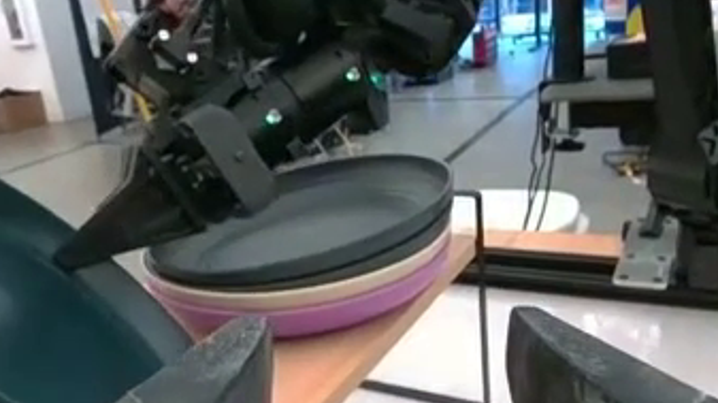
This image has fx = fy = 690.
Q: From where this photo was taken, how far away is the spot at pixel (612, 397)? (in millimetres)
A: 75 mm
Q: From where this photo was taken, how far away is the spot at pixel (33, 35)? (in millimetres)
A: 5724 mm
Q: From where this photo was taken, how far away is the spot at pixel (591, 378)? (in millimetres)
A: 80 mm
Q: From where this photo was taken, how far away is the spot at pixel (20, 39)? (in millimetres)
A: 5751 mm
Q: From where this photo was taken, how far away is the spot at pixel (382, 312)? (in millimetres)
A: 382 mm
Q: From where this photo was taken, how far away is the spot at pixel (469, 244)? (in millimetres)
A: 490 mm
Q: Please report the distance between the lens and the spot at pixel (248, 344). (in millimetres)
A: 89 mm
